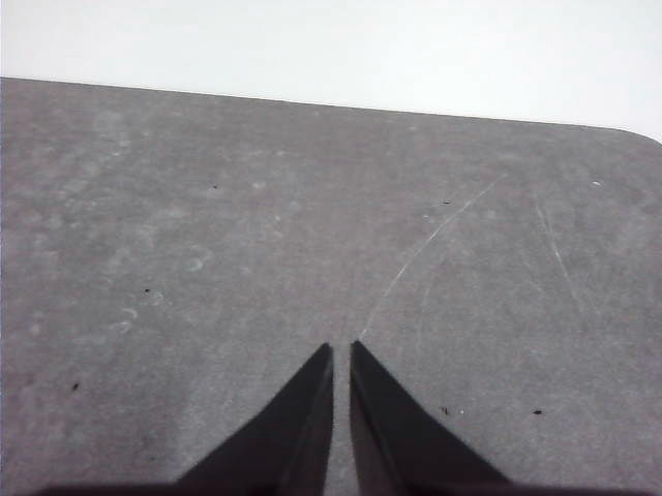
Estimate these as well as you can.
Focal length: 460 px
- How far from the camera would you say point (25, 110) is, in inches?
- 22.2 inches, roughly.
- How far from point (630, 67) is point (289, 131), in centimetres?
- About 50.2 centimetres.
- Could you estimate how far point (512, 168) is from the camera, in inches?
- About 22.1 inches.
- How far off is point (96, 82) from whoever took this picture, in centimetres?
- It's roughly 66.9 centimetres from the lens.
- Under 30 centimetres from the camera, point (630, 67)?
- no
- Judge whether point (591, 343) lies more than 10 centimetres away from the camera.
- yes
